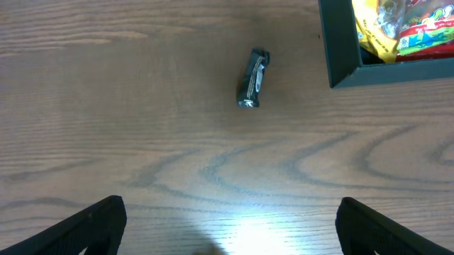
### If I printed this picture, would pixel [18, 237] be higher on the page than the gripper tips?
No.

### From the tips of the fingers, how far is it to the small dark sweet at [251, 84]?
About 0.235 m.

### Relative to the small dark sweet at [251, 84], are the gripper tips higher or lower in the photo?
Lower.

